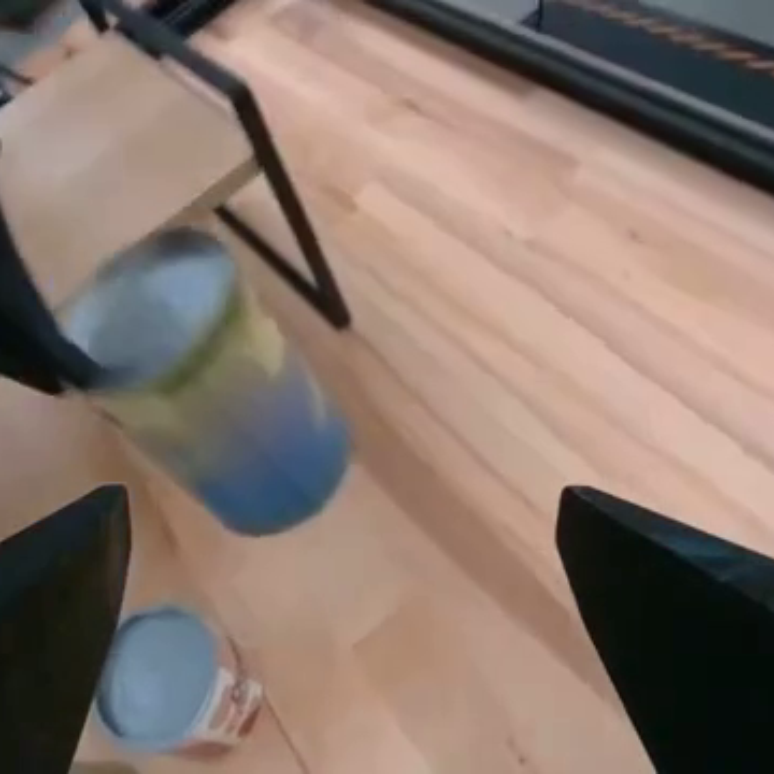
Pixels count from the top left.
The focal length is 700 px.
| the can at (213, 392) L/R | left |
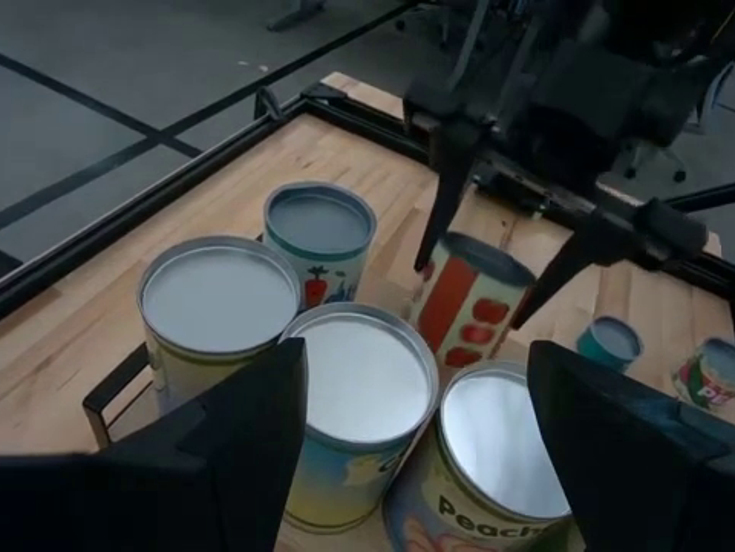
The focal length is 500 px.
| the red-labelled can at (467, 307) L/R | right |
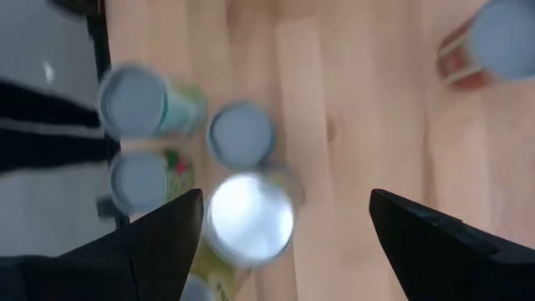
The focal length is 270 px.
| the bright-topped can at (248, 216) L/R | left |
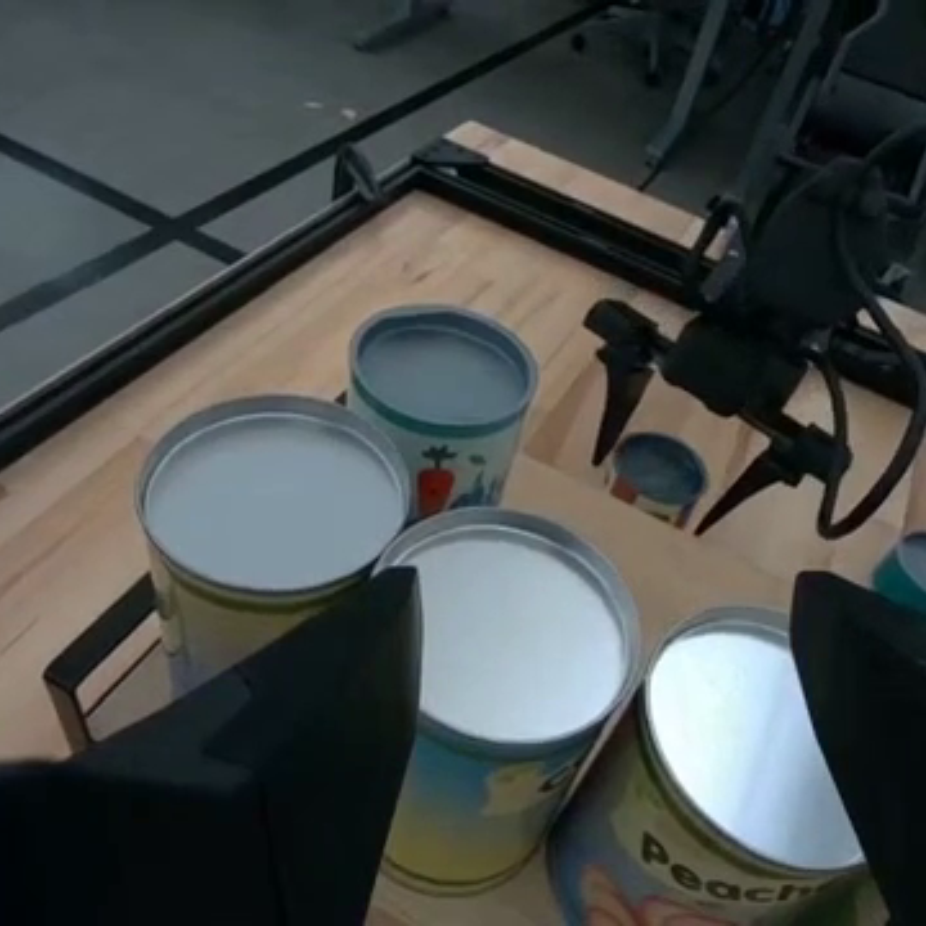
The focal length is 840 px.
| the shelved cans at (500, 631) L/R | left |
